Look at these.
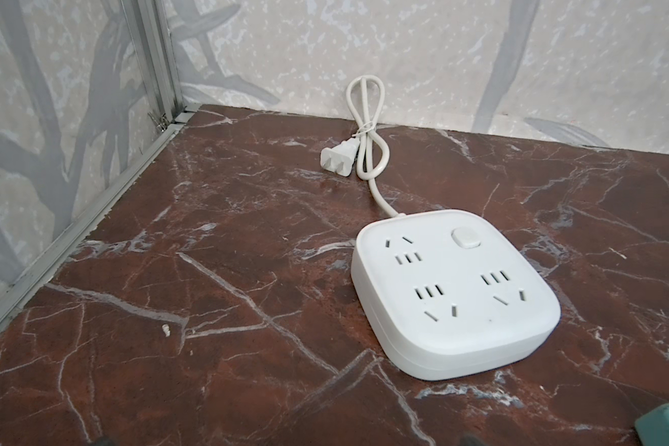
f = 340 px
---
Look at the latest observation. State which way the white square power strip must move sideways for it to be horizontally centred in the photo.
left
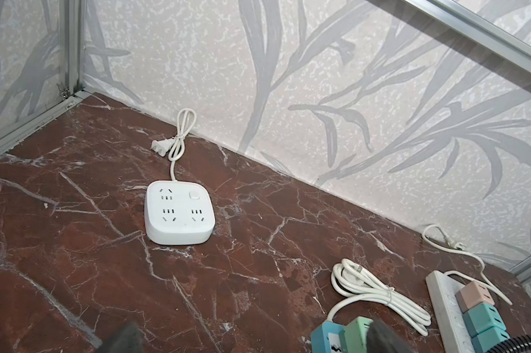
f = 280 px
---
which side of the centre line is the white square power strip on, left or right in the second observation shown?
left
